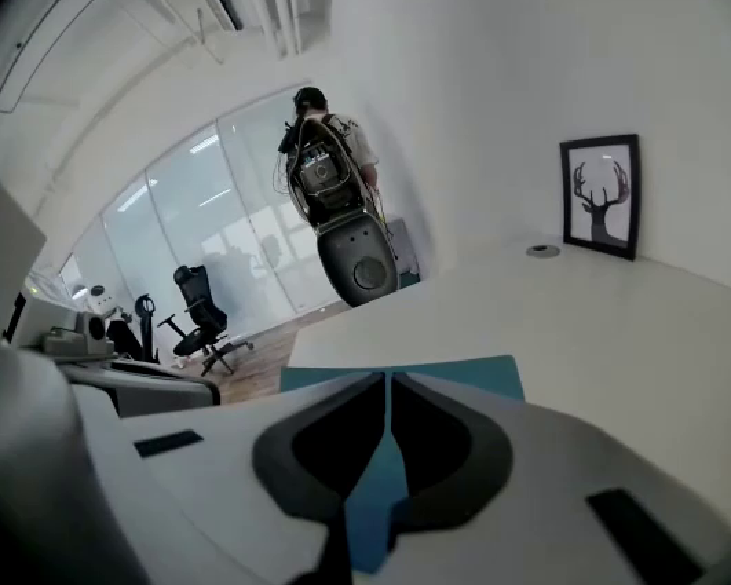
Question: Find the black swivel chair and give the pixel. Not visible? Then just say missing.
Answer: (204, 311)

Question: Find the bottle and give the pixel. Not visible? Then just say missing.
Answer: missing

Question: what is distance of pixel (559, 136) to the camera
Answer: 0.23 m

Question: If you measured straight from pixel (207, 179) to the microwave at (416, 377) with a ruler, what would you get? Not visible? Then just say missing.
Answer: missing

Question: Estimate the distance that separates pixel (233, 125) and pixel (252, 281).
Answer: 1.69 m

